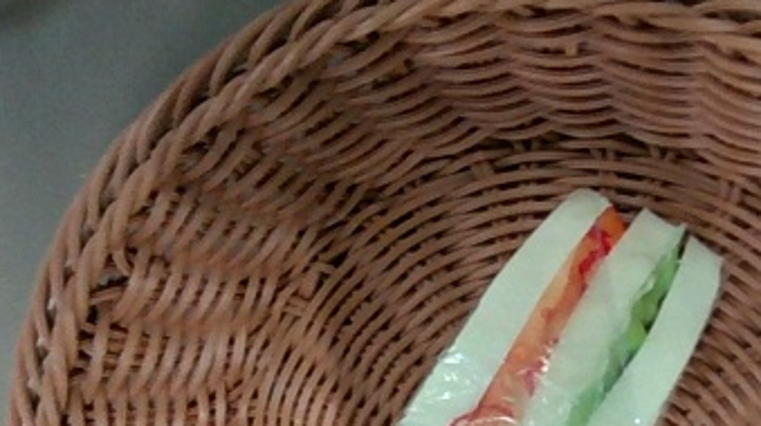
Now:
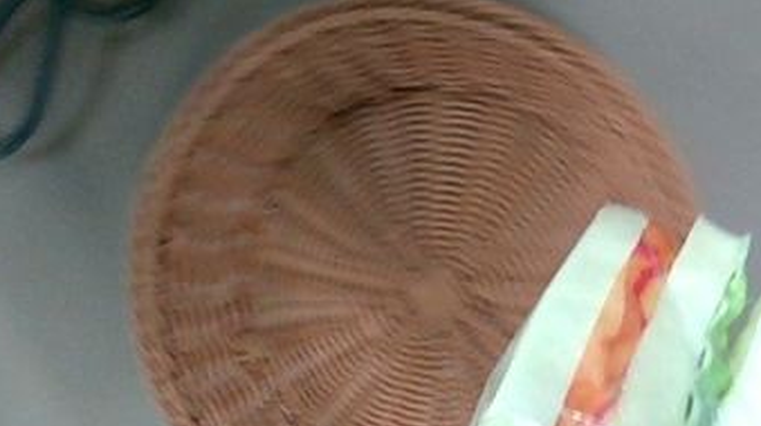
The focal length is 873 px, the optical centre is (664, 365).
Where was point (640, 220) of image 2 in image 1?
moved
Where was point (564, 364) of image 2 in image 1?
moved
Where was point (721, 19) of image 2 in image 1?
out of view
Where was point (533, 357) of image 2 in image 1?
moved
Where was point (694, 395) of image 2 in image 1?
moved
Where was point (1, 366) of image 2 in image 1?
out of view
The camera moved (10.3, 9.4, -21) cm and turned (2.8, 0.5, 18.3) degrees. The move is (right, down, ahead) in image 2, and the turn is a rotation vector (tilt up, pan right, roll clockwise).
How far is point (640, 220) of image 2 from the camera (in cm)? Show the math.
Match in image 1: it moved, so can't triangulate
Depth ≈ 17.1 cm
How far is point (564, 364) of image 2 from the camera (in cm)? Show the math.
Match in image 1: it moved, so can't triangulate
Depth ≈ 14.6 cm
